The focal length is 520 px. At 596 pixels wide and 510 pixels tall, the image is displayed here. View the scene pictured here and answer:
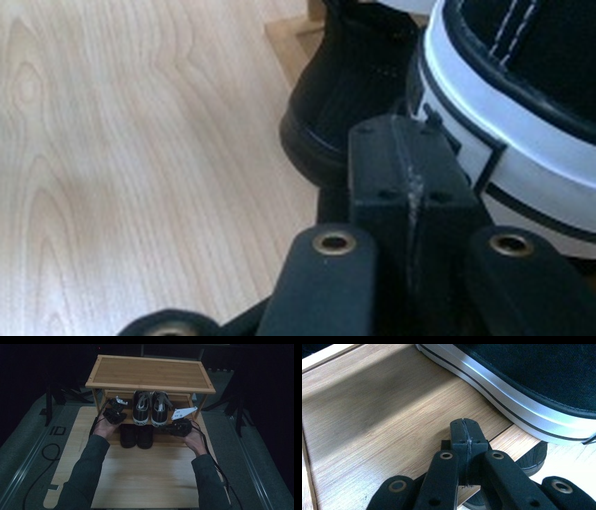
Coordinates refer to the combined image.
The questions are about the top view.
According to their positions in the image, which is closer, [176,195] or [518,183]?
[518,183]

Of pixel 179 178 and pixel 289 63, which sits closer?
pixel 179 178

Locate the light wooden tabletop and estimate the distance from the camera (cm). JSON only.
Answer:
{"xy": [70, 149], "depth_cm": 36.9}

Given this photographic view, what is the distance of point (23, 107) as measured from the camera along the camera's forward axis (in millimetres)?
394

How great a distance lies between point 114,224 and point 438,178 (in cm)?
28.4

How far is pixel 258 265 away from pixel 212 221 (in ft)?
0.138

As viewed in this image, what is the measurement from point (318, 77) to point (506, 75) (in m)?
0.173

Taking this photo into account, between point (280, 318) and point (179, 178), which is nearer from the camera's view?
point (280, 318)

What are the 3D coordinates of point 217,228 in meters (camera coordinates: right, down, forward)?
(-0.048, 0.037, 0.329)

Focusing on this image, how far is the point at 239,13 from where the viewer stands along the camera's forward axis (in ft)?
1.455

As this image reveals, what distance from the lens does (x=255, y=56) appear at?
16.25 inches

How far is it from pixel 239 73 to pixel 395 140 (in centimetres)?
30.6

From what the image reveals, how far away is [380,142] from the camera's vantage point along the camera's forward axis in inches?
4.38

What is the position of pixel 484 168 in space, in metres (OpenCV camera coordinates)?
(0.046, 0.000, 0.126)

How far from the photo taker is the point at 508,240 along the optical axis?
75 millimetres

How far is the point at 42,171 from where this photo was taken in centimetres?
36.0

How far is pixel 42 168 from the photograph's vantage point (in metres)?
0.362

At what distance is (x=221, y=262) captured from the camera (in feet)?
1.038
